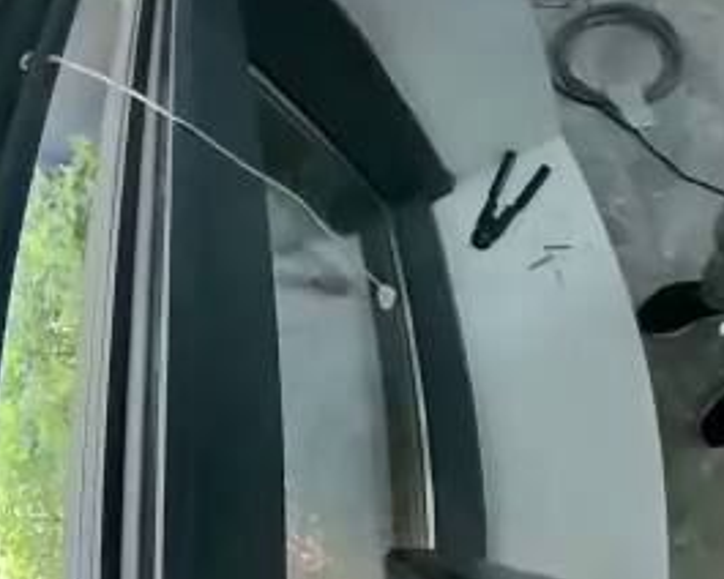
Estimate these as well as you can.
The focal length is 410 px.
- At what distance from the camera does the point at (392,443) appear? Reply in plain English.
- Approximately 64.6 cm.
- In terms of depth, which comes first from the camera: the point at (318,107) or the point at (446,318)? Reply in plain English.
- The point at (318,107), I think.
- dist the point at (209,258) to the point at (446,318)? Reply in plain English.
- Looks like 64.2 cm.
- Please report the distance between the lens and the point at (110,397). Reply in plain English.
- It's 11.7 cm away.
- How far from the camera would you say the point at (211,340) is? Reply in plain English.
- Its depth is about 15.8 cm.
